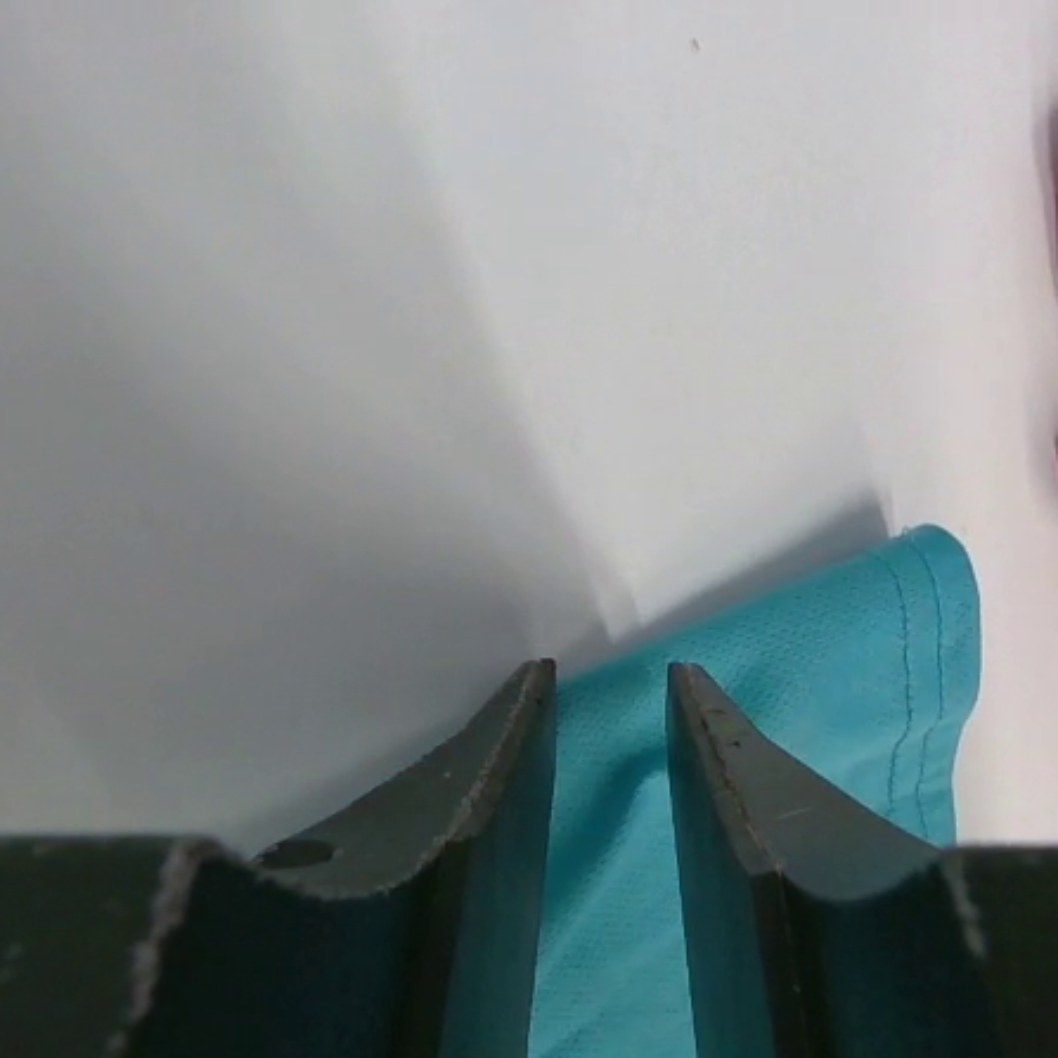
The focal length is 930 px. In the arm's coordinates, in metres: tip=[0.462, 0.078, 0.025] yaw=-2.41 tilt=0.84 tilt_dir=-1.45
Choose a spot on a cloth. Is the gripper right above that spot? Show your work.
Cloth: pixel (853, 663)
Where the gripper would land: (598, 673)
Offset right in the image: about 0.053 m
Offset up in the image: about -0.006 m
Image right, in the arm's axes = (cos(yaw), sin(yaw)) = (cos(-2.41), sin(-2.41)) = (-0.744, -0.668)
Image up, in the arm's axes = (-sin(yaw), cos(yaw)) = (0.668, -0.744)
Move = offset right * image right + offset up * image up = 0.053 * (-0.744, -0.668) + (-0.006) * (0.668, -0.744) = (-0.043, -0.031) m
Target = tip + move = (0.462, 0.078) + (-0.043, -0.031) = (0.419, 0.047) m
Length of the move = sqrt((-0.043)^2 + (-0.031)^2) = 0.053 m
Lined up (within 0.02 m)? 0.053 >= 0.02, so no
